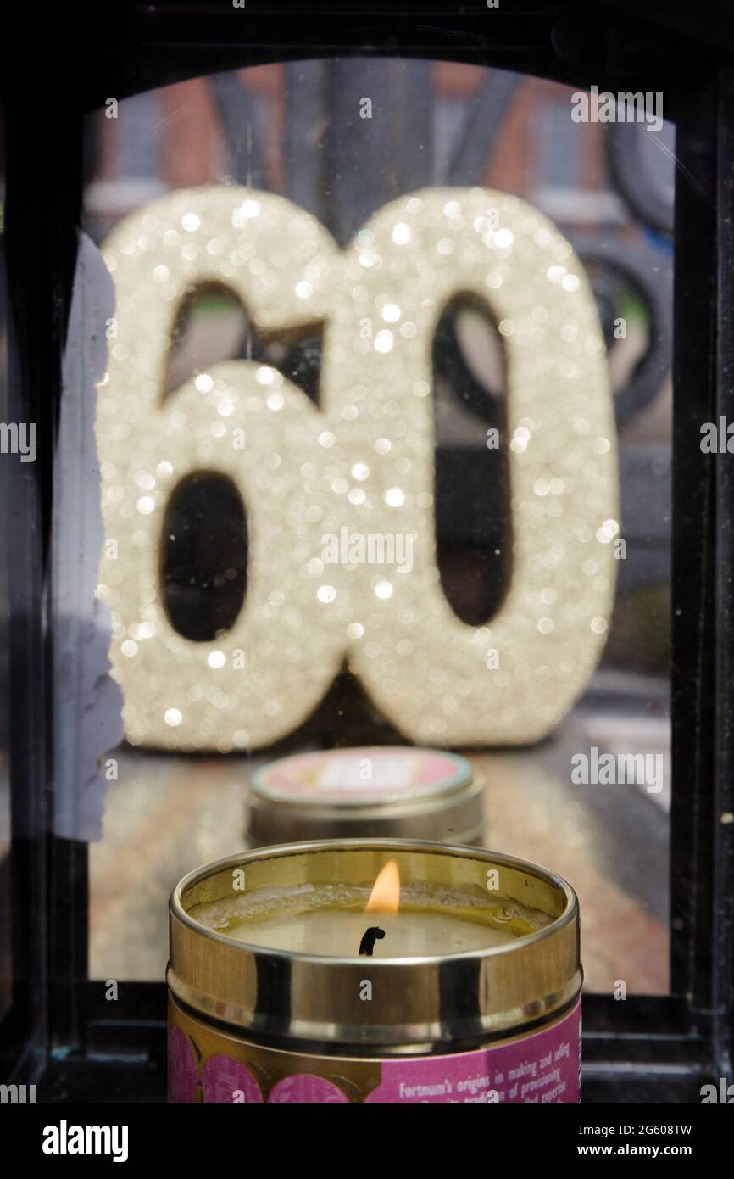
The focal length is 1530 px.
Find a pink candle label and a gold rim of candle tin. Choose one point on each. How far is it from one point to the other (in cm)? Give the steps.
Pink candle label: pixel (374, 1078), depth ≈ 29.6 cm
Gold rim of candle tin: pixel (397, 985), depth ≈ 29.4 cm
Gap across the image ≈ 1.9 cm
Depth gap = 29.6 - 29.4 = 0.2 cm
Distance = √(gap across the image² + depth gap²) = √(1.9² + 0.2²) = 1.9 cm
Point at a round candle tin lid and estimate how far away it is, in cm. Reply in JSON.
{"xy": [367, 795], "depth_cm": 46.4}
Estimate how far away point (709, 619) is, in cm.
47.4
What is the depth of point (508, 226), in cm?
47.5
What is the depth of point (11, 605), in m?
0.462
